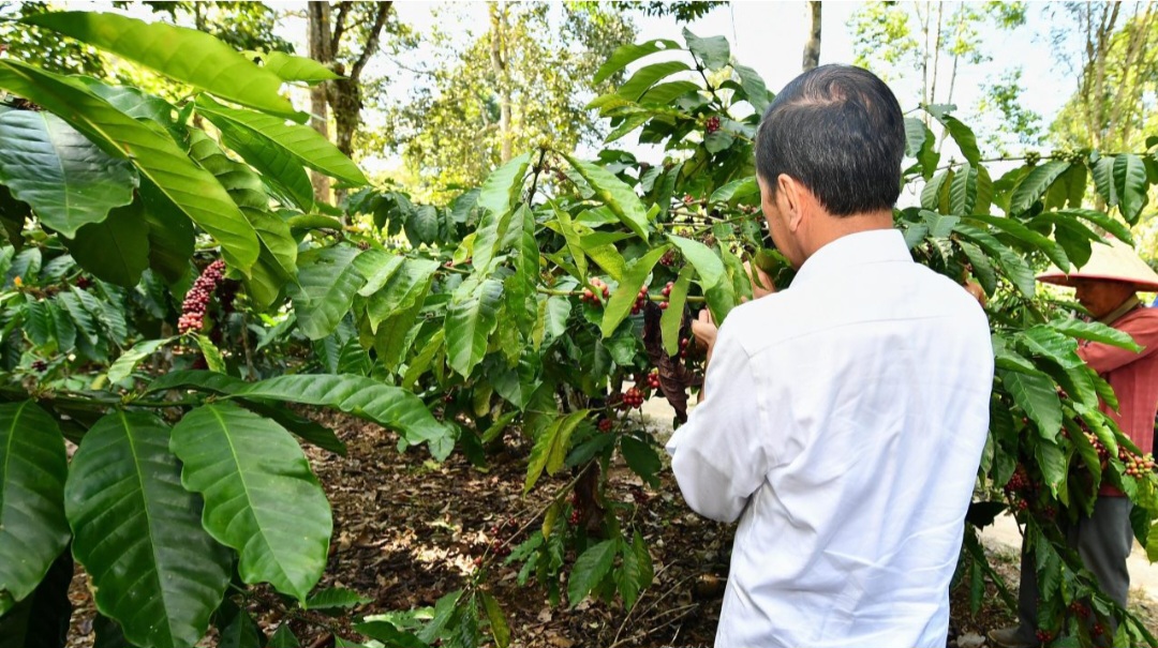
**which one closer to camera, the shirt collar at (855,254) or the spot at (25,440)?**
spot at (25,440)

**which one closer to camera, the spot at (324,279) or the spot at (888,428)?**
spot at (888,428)

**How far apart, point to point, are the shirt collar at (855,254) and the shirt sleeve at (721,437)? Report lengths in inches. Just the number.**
10.5

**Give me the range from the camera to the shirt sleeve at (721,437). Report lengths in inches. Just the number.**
37.9

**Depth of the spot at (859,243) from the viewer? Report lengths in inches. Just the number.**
37.7

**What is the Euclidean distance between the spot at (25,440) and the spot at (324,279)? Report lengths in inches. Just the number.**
18.2

